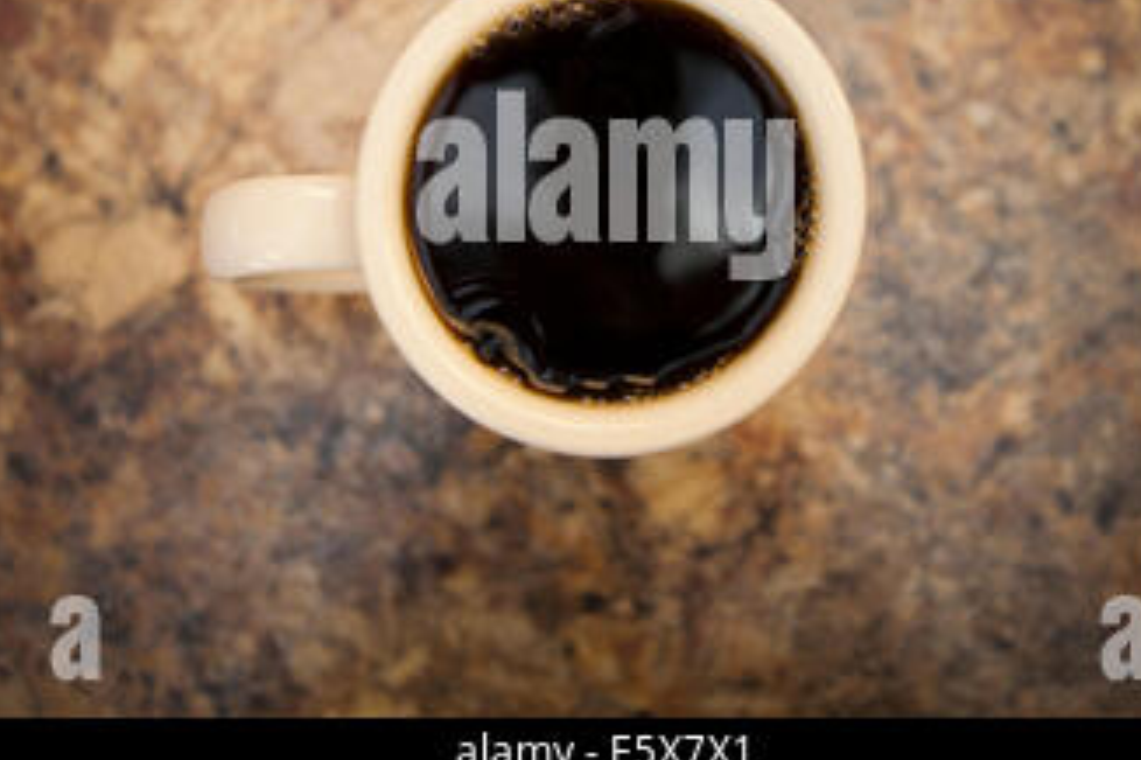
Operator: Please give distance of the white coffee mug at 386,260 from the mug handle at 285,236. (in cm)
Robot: 1.8
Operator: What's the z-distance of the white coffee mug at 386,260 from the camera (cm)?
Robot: 28.0
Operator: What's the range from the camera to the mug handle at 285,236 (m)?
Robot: 0.281
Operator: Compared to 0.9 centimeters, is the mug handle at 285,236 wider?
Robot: Yes
